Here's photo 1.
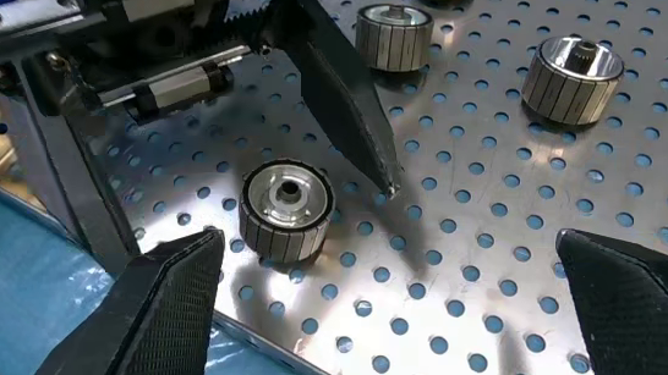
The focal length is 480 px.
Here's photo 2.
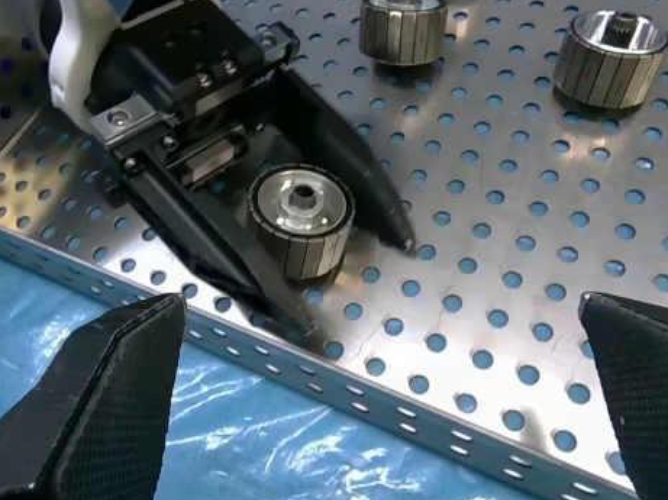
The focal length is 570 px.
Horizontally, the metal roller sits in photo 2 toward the right.
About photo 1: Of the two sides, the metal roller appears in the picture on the right.
